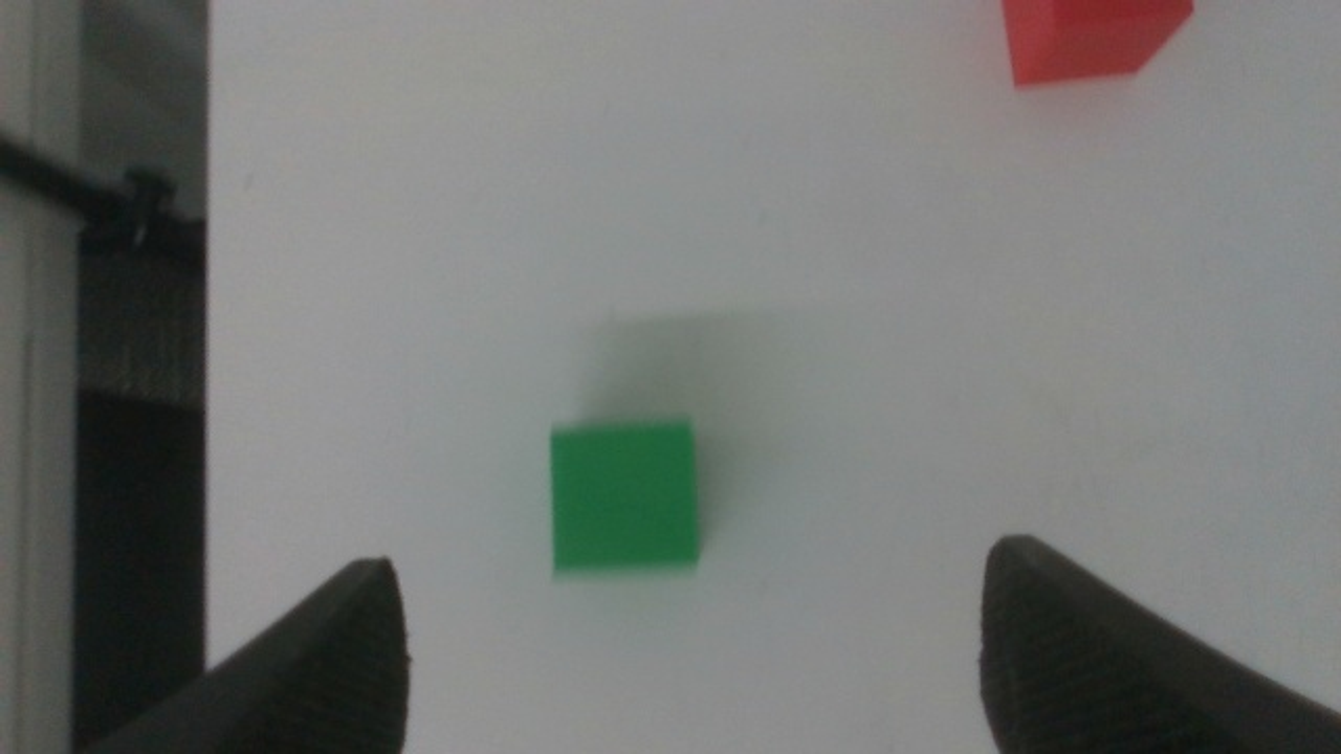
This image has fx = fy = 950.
the green cube seen at x=623, y=497 grasp width (m) = 0.049
the green cube seen at x=623, y=497 distance from viewpoint (m) = 0.322
camera-to-red cube seen at x=1090, y=36 distance (m) = 0.348
